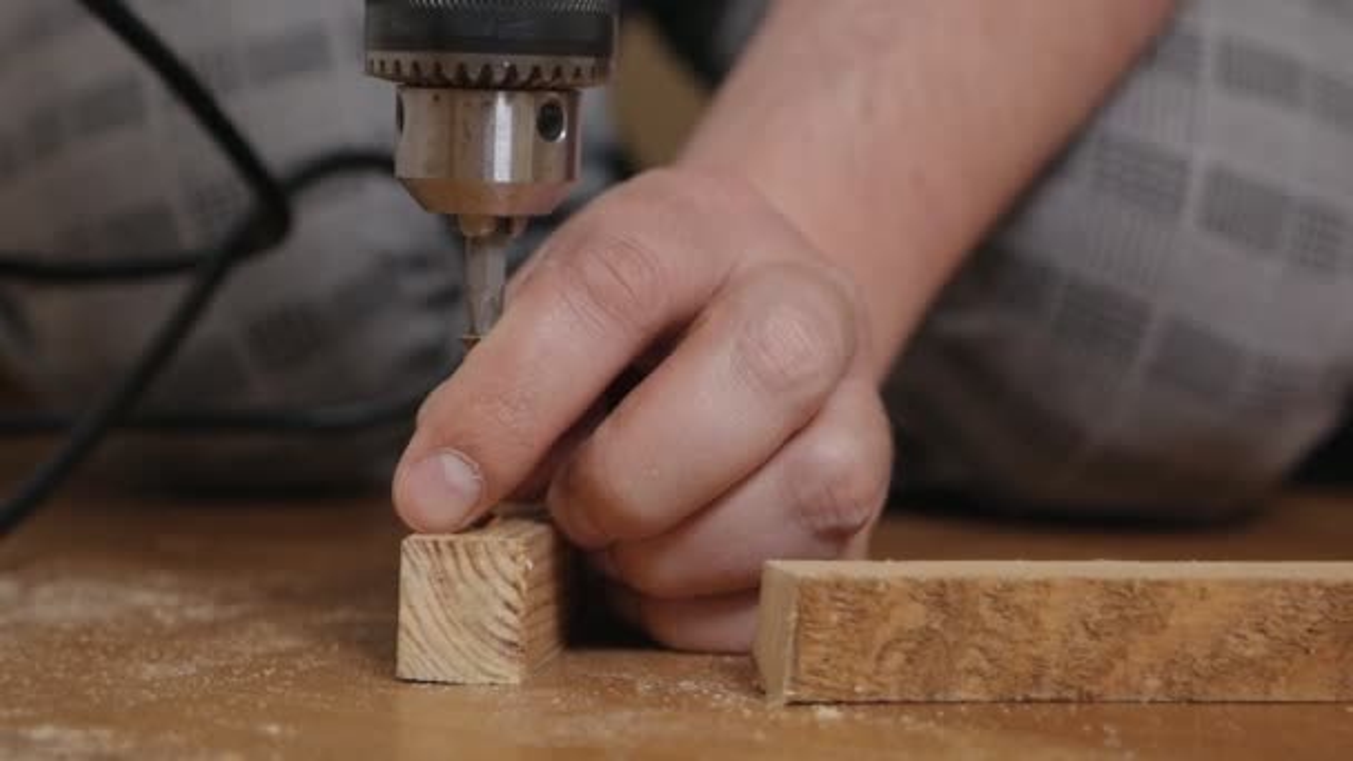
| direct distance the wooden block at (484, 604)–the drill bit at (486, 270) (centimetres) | 7 |
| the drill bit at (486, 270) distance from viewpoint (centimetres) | 62 |
